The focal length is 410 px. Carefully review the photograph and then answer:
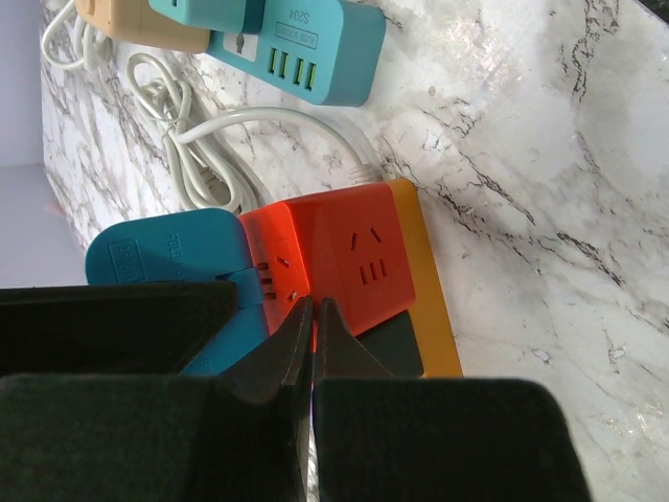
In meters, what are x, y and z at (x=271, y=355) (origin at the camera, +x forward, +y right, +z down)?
(0.092, -0.015, 0.022)

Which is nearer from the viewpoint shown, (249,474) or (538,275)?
(249,474)

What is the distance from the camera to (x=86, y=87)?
0.514 metres

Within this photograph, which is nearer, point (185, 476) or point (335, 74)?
point (185, 476)

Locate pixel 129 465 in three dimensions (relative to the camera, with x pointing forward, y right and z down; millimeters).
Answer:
(30, -15, 16)

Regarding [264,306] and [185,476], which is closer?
[185,476]

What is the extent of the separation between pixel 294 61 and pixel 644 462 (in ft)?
0.804

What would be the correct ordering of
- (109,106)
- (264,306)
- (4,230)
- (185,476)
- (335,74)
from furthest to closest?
(4,230) → (109,106) → (335,74) → (264,306) → (185,476)

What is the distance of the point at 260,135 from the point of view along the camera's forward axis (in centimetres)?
29.4

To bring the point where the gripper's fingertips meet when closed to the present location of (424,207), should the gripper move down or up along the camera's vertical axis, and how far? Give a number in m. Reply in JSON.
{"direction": "up", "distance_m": 0.044}

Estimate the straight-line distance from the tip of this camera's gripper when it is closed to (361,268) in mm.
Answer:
27

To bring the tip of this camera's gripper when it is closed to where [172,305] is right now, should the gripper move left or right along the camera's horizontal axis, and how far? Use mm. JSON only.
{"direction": "left", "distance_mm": 48}

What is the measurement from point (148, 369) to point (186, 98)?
274mm

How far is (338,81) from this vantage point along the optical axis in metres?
0.202

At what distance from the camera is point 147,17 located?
0.214 metres

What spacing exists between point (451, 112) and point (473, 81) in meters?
0.016

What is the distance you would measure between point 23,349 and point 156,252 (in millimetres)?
48

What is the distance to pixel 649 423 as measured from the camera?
166 millimetres

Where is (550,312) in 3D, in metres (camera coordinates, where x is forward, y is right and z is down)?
(0.183, 0.095, 0.025)

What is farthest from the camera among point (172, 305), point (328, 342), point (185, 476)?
point (172, 305)

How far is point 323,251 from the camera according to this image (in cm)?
15.5

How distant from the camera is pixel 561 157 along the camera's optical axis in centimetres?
16.4

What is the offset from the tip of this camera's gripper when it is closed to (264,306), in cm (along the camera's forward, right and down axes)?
(1.4, -2.2, 0.1)

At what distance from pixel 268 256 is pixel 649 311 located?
149mm

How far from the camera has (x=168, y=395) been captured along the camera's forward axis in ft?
0.110

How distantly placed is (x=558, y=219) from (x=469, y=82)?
72mm

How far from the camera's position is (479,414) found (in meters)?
0.033
